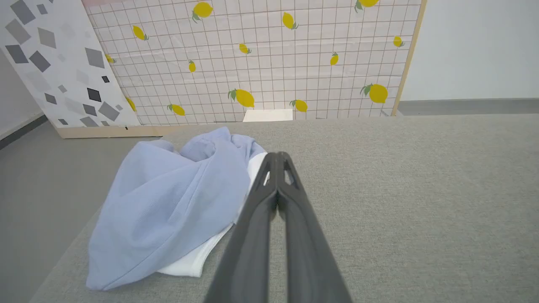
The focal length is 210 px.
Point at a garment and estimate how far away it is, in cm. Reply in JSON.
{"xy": [174, 200], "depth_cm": 20.9}
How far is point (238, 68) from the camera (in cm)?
82.6
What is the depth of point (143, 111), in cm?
97.7
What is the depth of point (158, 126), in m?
1.022
